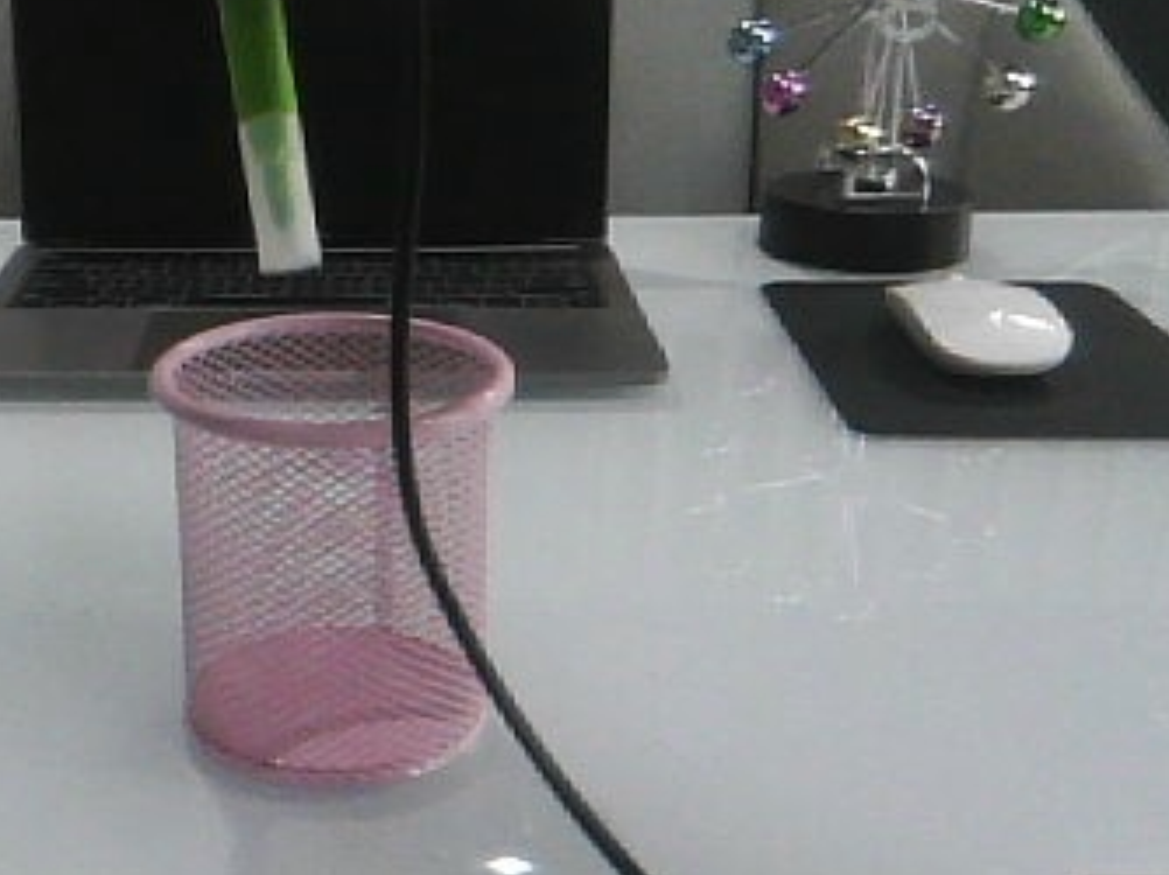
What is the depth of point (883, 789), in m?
0.438
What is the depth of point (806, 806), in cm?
42.9
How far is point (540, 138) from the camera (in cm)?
87.1
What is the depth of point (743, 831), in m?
0.418
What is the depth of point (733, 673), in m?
0.490
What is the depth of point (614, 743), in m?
0.456
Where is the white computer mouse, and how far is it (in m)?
(960, 323), 0.703 m
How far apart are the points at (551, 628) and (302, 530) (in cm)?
14.1
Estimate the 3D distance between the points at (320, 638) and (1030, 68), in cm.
83.7
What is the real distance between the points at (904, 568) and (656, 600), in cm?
8.5
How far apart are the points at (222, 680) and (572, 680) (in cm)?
11.2
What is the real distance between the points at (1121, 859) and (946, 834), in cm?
3.9
